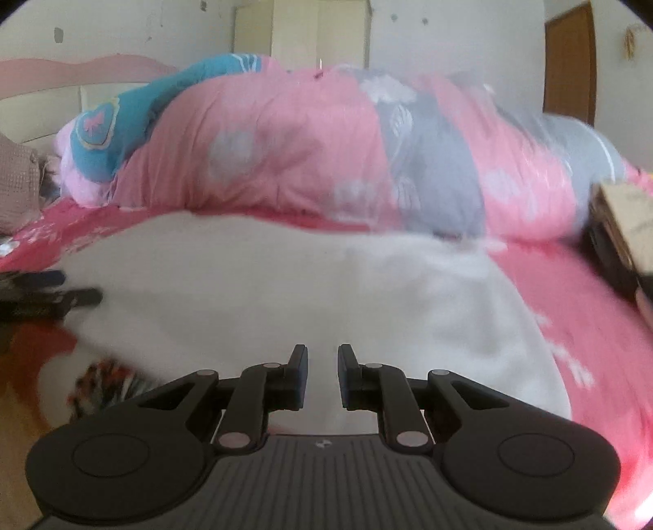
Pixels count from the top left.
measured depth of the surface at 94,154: 45 cm.
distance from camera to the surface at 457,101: 48 cm.
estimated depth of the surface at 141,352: 19 cm.
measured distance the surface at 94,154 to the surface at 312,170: 46 cm.
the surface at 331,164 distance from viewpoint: 44 cm.
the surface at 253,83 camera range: 42 cm.
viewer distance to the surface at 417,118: 40 cm.
